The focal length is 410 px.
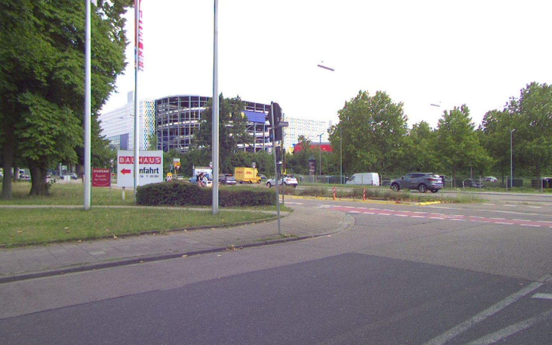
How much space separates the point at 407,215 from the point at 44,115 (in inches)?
592

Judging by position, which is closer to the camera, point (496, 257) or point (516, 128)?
point (496, 257)

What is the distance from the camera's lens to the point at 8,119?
1909cm

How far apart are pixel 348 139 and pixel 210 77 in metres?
59.1

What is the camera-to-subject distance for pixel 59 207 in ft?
42.7

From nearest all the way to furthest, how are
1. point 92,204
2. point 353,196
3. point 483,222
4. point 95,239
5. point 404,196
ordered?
point 95,239 < point 483,222 < point 92,204 < point 404,196 < point 353,196

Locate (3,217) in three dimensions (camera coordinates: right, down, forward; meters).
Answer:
(-7.42, 1.18, 10.61)

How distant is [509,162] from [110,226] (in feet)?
253

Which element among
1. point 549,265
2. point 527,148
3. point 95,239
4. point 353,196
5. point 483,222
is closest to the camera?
point 549,265

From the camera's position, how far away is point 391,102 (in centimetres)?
6864

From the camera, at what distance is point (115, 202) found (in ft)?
50.9

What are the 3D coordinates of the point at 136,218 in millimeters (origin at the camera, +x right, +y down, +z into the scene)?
(-3732, 1194, 10671)

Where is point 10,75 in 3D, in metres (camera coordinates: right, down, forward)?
(-11.84, -4.14, 17.32)

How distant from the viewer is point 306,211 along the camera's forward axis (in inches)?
605

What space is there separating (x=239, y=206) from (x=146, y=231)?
6.43m

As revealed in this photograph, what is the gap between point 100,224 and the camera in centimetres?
980

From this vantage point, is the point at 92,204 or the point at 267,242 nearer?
the point at 267,242

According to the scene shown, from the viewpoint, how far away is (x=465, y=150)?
2736 inches

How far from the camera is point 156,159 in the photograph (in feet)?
75.0

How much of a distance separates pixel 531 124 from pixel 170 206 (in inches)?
2912

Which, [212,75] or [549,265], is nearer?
[549,265]

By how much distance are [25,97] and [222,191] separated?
9.18 meters

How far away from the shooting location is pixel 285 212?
14.2 metres
